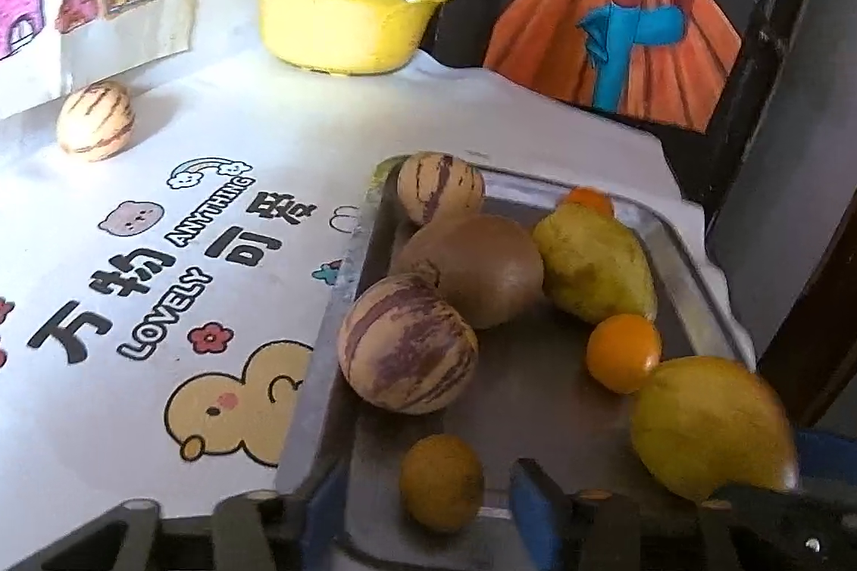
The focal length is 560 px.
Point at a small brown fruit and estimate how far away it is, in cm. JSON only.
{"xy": [442, 481], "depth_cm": 16.2}
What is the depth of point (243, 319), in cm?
22.6
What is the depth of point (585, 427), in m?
0.217
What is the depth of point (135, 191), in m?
0.287
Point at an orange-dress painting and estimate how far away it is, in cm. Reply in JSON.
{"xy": [631, 0], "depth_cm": 83.6}
